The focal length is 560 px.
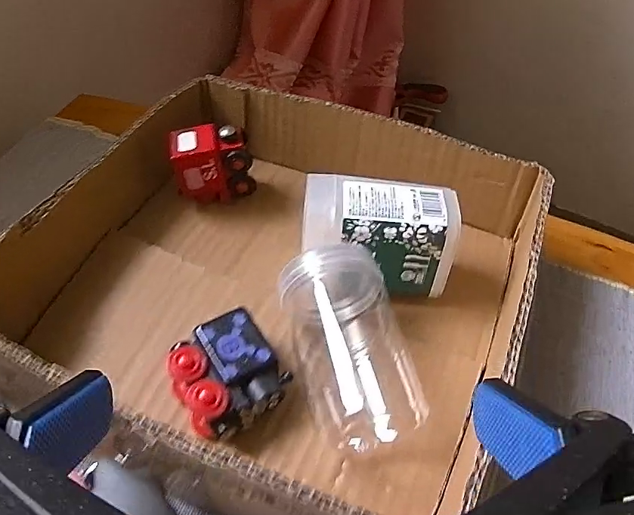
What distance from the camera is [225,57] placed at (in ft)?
2.864

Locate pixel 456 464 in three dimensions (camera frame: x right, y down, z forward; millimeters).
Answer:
(65, 96, 245)

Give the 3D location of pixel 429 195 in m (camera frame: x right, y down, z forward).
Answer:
(0.060, -0.033, 0.295)

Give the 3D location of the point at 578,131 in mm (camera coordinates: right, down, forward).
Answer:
(531, -252, 1034)

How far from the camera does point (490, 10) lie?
944mm

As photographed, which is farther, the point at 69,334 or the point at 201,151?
the point at 201,151

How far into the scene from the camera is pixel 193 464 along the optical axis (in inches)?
7.74

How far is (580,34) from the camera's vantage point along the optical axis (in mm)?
901

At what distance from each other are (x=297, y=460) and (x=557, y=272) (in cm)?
22.6

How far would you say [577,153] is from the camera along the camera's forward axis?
1067 millimetres

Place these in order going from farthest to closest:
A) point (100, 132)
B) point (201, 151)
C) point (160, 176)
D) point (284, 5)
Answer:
point (284, 5)
point (100, 132)
point (160, 176)
point (201, 151)

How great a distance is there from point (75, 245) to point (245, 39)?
0.643 metres

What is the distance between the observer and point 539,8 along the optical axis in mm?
903

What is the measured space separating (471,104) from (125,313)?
96.0cm

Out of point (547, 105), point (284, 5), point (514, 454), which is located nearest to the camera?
point (514, 454)

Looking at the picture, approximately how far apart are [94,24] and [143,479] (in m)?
0.524

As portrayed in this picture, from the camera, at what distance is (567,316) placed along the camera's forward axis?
0.343 m

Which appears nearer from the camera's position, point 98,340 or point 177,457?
point 177,457

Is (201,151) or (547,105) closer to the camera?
(201,151)

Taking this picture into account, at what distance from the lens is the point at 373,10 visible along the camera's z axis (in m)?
0.810

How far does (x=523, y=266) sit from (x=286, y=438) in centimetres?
15.1

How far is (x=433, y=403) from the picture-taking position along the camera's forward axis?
0.277m

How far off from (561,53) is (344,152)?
0.782 meters
